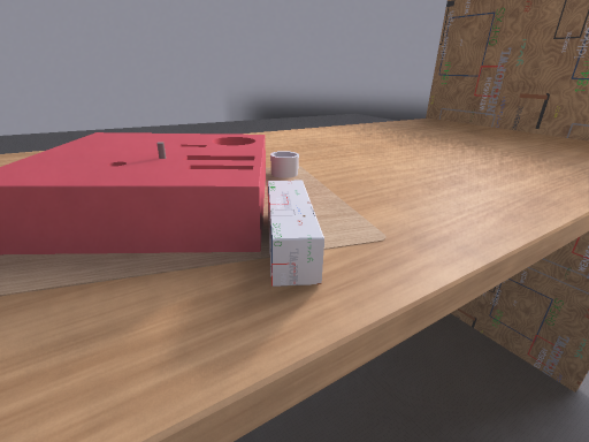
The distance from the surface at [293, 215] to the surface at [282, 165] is 19.5 centimeters.
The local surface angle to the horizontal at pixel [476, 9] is 90°.
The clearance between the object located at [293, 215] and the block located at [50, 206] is 0.4 centimeters.
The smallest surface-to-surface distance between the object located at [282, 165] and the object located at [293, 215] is 11.4 centimeters.
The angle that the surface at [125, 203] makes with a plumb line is 0°.
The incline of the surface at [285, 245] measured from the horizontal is 89°.
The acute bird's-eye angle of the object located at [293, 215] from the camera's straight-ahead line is 6°.
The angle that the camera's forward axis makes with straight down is 65°.
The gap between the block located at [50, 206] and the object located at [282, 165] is 0.7 centimeters.
